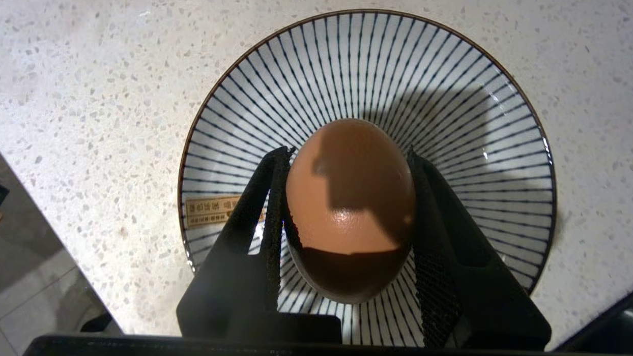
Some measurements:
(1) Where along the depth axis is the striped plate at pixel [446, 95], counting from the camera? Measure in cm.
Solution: 17.2 centimeters.
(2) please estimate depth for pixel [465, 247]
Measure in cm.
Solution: 8.4 centimeters.
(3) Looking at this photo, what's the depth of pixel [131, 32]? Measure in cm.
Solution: 18.5 centimeters.
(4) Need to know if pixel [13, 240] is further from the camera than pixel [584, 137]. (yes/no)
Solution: Yes.
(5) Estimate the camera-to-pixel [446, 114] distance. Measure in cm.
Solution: 17.3 centimeters.
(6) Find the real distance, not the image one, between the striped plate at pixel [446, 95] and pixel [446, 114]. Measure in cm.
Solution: 1.0 centimeters.
